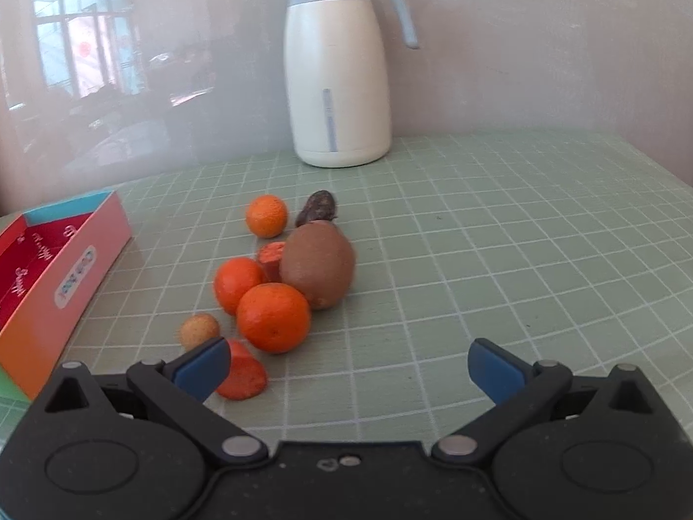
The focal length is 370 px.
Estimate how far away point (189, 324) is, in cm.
20.7
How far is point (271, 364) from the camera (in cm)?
20.9
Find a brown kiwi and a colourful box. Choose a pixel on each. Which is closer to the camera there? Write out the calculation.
Brown kiwi: at (316, 263), depth ~ 22.7 cm
Colourful box: at (76, 254), depth ~ 25.4 cm
Comparison: 22.7 < 25.4
Answer: brown kiwi
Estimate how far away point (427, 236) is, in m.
0.308
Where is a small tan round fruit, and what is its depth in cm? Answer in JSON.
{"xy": [202, 327], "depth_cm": 20.7}
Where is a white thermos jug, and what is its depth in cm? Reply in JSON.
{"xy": [335, 67], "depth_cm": 38.2}
